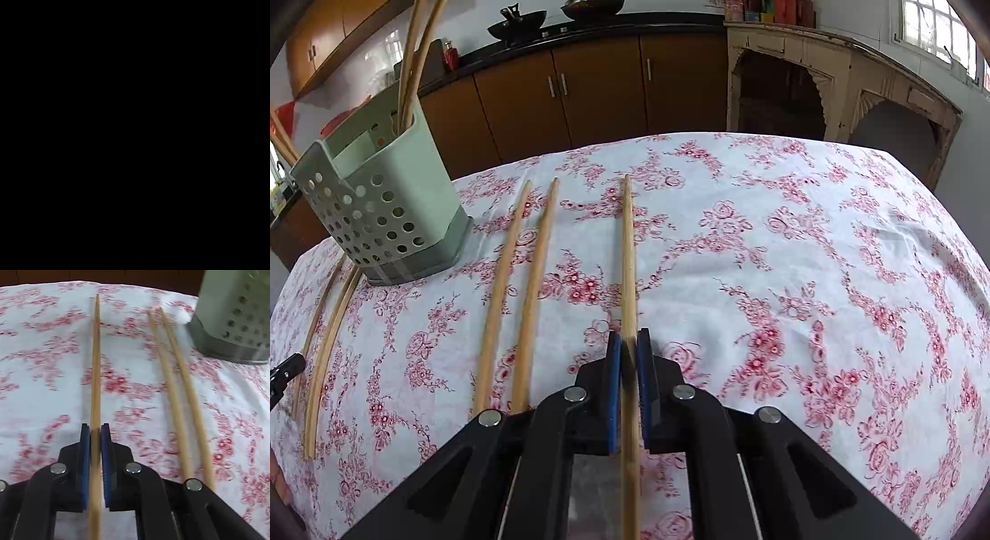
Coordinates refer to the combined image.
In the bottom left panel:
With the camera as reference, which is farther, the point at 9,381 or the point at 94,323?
the point at 94,323

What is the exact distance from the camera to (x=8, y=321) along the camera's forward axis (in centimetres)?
17.7

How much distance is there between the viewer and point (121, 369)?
0.549 feet

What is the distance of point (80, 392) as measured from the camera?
0.477ft

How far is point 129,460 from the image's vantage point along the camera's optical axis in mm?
90

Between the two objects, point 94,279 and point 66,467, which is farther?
point 94,279

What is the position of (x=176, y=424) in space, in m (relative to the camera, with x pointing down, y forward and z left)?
(0.015, 0.147, -0.032)

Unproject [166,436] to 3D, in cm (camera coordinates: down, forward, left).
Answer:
(2.3, 14.0, -2.3)

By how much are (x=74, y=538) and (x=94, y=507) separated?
2.4cm

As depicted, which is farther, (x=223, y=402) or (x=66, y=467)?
(x=223, y=402)

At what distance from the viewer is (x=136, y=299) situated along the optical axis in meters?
0.243

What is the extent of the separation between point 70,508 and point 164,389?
0.122m

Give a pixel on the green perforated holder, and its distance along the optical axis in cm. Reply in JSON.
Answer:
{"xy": [249, 302], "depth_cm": 14.5}

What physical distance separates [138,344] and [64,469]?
0.147m

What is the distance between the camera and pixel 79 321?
7.67 inches

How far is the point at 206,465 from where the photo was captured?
0.132 metres

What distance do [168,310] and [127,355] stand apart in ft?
0.371

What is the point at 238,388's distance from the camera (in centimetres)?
18.4
